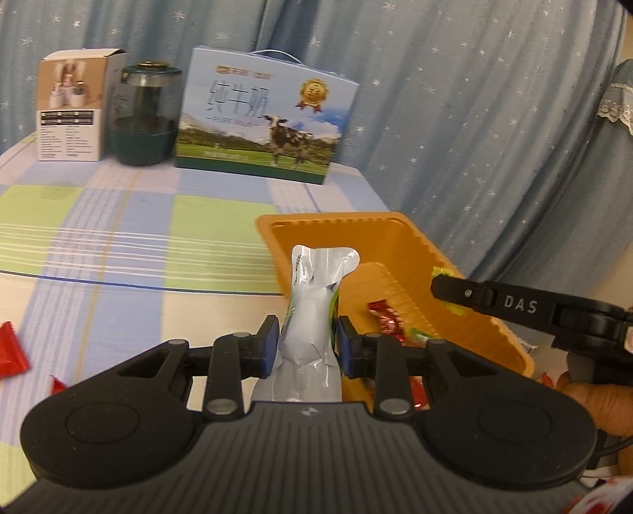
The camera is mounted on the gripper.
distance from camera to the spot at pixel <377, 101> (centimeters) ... 65.9
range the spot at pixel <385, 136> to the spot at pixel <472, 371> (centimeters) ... 76.9
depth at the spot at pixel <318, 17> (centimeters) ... 47.7
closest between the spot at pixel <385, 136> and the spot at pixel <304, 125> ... spot at pixel <304, 125>
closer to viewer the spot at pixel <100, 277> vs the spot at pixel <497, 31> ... spot at pixel <100, 277>
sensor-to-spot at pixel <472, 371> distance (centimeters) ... 7.6
